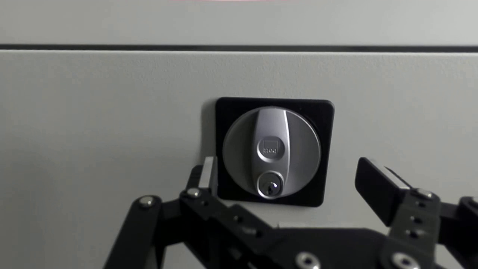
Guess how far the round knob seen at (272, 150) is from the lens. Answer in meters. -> 0.197 m
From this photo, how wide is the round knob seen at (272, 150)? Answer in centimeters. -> 7.8 cm
